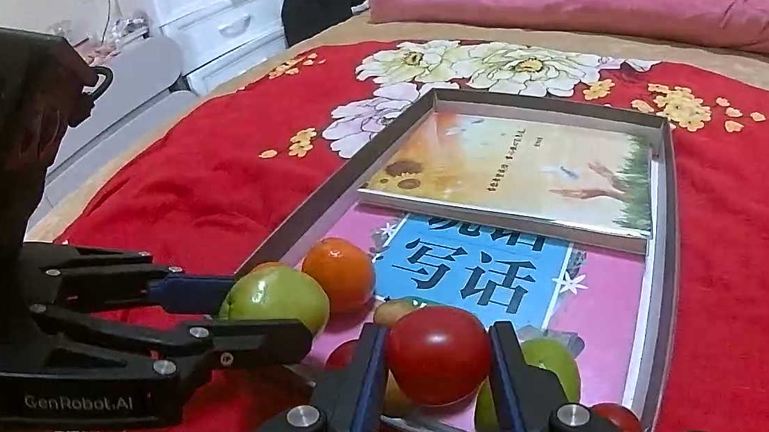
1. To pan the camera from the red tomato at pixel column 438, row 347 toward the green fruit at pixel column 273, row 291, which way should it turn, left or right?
left
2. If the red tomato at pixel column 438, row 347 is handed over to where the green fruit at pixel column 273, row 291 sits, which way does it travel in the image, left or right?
left
